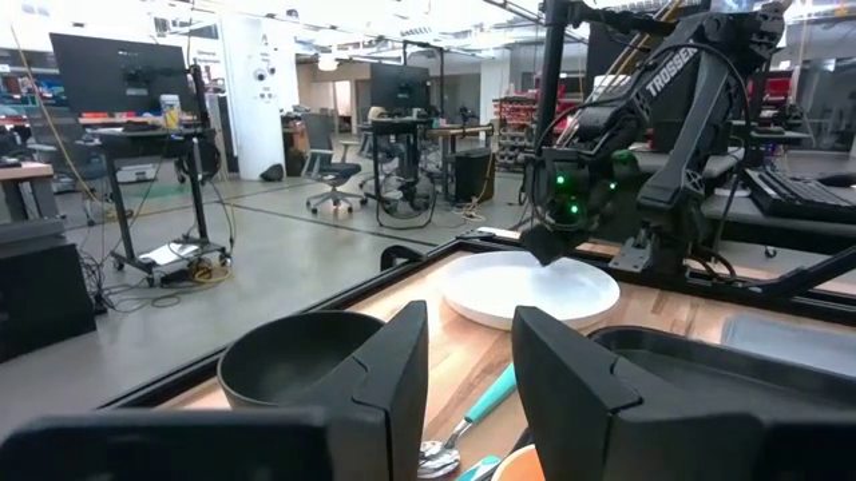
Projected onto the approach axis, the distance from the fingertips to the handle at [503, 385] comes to 0.26 meters.
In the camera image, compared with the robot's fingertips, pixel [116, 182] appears higher.
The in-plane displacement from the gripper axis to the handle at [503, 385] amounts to 0.06 meters to the right and 0.22 meters down.
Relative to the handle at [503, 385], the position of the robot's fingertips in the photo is higher.
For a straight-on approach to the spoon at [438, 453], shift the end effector 0.01 meters to the left and 0.21 meters down.
